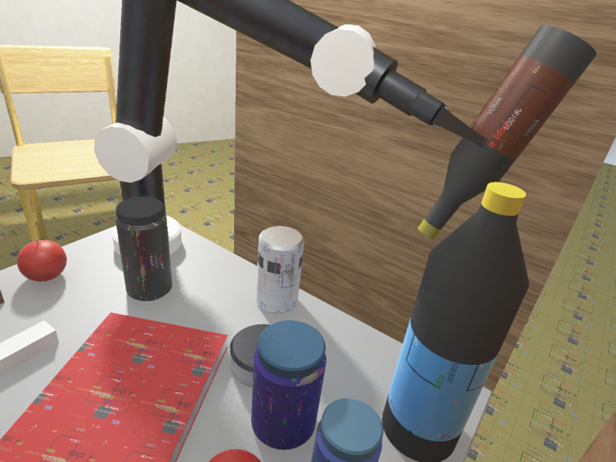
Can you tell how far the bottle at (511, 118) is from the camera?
roughly 529 millimetres
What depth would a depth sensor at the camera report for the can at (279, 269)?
roughly 599 millimetres
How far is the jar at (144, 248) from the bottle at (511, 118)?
roughly 516 millimetres
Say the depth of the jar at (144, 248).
roughly 588 millimetres
